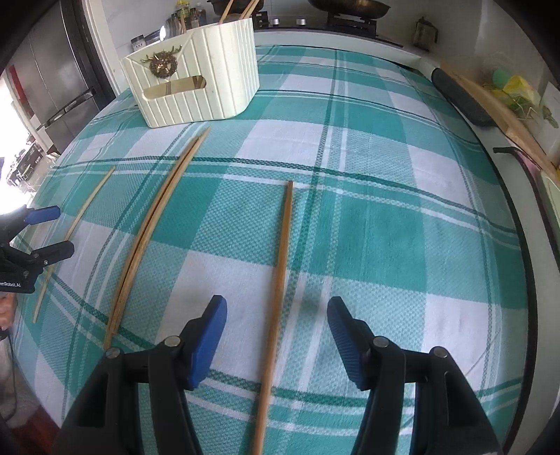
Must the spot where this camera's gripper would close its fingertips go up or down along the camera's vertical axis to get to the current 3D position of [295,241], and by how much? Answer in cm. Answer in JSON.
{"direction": "up", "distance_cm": 3.7}

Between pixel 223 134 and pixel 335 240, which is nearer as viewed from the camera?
pixel 335 240

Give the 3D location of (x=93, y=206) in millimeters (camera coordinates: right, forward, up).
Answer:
(-218, 186, 43)

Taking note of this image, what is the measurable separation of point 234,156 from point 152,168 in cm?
9.7

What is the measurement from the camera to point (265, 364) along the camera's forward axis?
4.50 inches

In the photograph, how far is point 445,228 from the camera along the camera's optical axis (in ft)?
0.481

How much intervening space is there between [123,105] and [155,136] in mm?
289

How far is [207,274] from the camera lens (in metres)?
0.143

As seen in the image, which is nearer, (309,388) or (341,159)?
(309,388)

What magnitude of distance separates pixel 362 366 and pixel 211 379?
9.4cm

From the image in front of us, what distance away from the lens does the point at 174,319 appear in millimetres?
129

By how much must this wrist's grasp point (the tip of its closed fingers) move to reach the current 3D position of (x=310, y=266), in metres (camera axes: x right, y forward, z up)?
(0.022, 0.013, 0.020)

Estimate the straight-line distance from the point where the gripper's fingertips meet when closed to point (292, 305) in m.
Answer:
0.010

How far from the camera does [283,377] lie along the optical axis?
0.361 feet

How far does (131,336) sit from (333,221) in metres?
0.176

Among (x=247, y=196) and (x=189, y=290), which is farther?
(x=247, y=196)

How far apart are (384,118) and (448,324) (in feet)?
0.821

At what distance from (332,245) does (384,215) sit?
5.4 cm

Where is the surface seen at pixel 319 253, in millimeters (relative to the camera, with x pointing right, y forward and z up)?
(30, 145, -8)

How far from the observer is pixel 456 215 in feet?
0.500

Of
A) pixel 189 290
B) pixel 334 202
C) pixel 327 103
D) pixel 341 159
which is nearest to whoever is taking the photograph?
pixel 189 290

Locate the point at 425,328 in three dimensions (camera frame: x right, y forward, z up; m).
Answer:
(0.103, 0.114, -0.059)

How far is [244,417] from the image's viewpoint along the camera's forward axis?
0.098 m

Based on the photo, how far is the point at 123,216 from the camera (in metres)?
0.173

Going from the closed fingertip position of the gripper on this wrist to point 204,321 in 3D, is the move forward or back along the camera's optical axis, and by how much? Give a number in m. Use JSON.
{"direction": "back", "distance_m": 0.039}

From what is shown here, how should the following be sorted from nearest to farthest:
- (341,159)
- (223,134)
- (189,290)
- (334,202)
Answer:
(189,290) < (334,202) < (341,159) < (223,134)

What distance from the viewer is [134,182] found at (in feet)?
0.635
